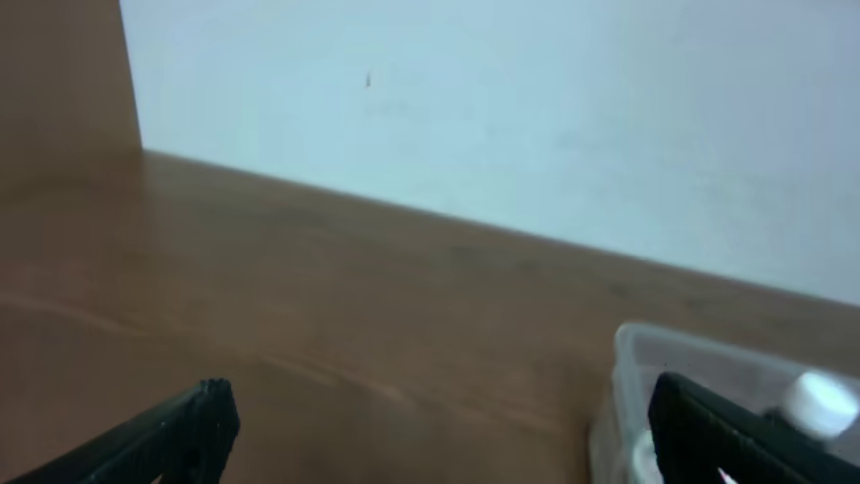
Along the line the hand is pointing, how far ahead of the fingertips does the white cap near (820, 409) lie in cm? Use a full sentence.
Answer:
The approach depth from the fingertips to the white cap near (820, 409) is about 10.4 centimetres.
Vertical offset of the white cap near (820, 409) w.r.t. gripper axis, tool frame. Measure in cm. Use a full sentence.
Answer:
For the arm to point straight at the white cap near (820, 409), its up/down shift in the gripper's own frame is 11.5 centimetres down.
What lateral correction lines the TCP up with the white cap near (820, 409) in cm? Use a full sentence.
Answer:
Taken left-right from the claw, the white cap near (820, 409) is located 21.5 centimetres to the right.
